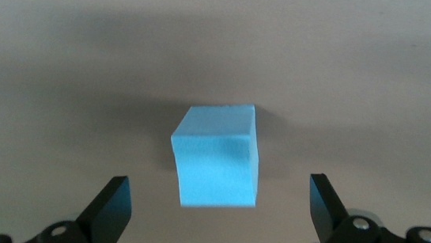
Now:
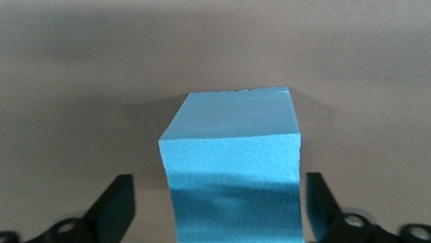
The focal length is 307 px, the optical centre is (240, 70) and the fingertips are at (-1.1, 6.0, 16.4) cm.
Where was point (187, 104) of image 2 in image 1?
[190, 111]
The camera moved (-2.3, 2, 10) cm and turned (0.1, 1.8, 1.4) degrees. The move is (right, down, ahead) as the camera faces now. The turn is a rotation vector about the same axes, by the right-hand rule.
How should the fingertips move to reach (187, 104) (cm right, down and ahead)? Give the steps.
Same point in image 1: (190, 111)
Lens distortion: small
Without the rotation = (190, 111) rotated by (-0.1, -1.8, -1.4) degrees = (181, 113)
Disparity in y = 113 − 104 = 9 px, too small to triangulate
Depth ≈ 16.4 cm
Right of the camera = (x − centre x) × depth ÷ focal length = (187 − 240) × 16.4 ÷ 307 = -2.8 cm
Down from the camera = (y − centre y) × depth ÷ focal length = (104 − 70) × 16.4 ÷ 307 = 1.8 cm
From the fingertips = (right, down, depth) − fingertips = (-2.8, 1.8, 16.4) − (-1.1, 6.0, 16.4) = (-1.7, -4.2, 0.0) cm
Would closing now pinch that exact spot? no
